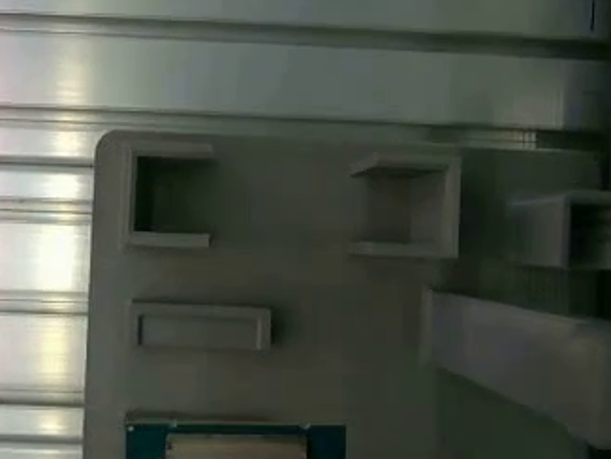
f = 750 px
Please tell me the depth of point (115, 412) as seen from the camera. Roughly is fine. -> It's 30 cm away.
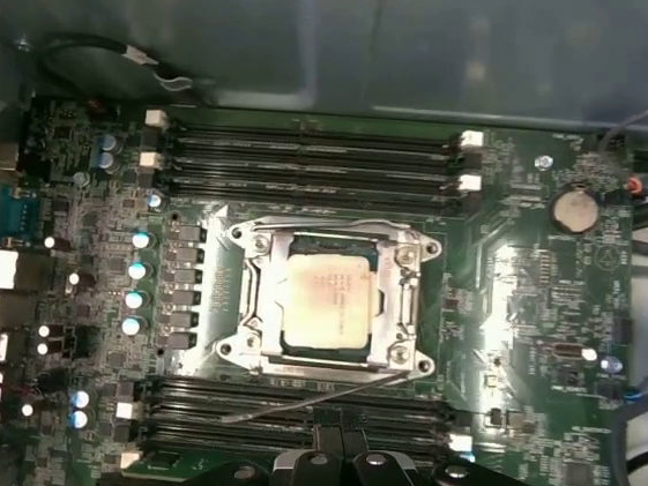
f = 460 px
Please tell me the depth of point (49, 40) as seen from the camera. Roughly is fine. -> It's 18 cm away.
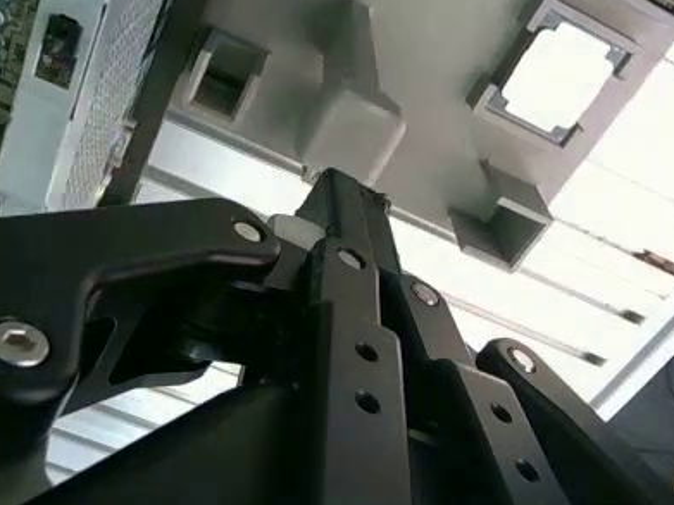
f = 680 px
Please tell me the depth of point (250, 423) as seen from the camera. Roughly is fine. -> It's 8 cm away.
